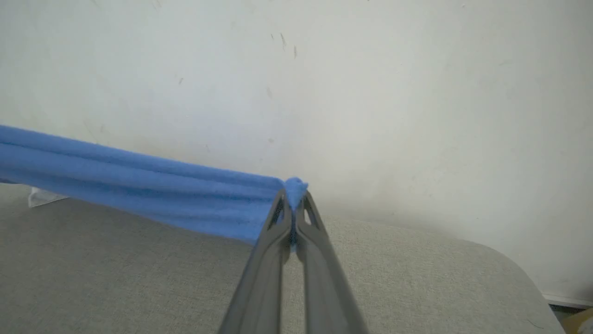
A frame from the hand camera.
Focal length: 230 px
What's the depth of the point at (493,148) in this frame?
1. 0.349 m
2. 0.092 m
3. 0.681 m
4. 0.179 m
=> 1
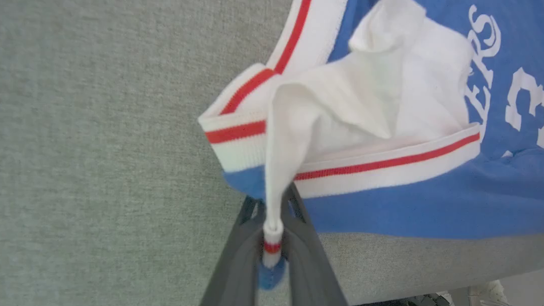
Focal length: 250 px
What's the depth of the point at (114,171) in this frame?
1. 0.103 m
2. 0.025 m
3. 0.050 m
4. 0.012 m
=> 1
